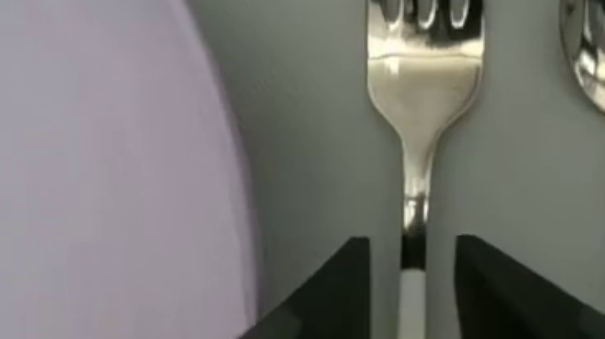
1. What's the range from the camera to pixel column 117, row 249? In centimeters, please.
14.1 cm
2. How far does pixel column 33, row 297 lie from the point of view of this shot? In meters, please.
0.151 m
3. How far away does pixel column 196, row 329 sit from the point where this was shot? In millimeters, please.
130 mm
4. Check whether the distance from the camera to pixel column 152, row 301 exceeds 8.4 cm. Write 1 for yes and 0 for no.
1
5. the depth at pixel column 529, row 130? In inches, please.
4.5 in
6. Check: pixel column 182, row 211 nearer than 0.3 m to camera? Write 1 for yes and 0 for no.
1
